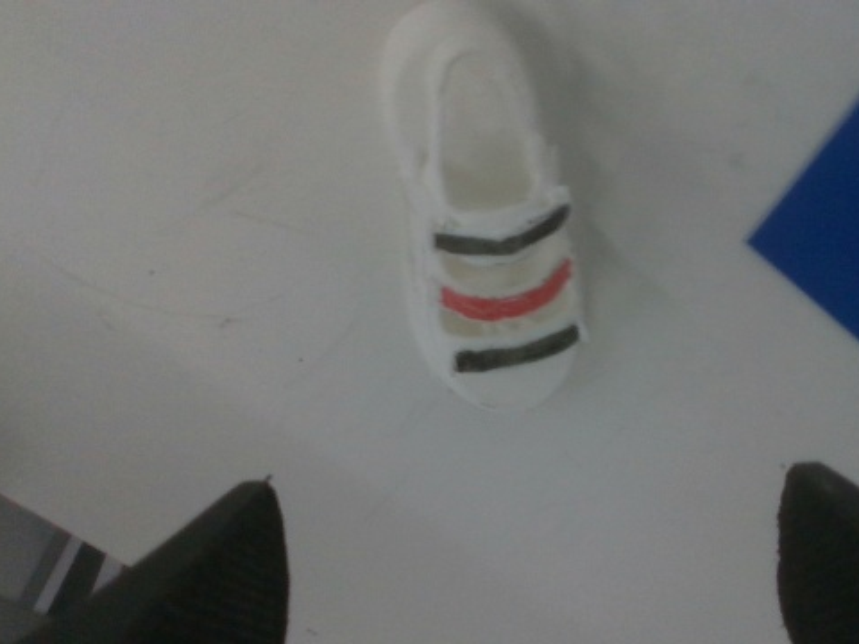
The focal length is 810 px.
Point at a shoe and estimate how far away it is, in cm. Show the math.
Location: (493, 271)
Opposite edges: (411, 213), (567, 193)
Size in pixels = √((567 − 411)² + (213 − 193)²) = 157 px
True size ≈ 4.9 cm
Depth = focal length × true size / size in pixels = 810 × 4.9 / 157 = 25.3 cm
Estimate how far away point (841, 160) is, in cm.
29.0
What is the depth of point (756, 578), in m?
0.338
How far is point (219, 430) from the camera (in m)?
0.277
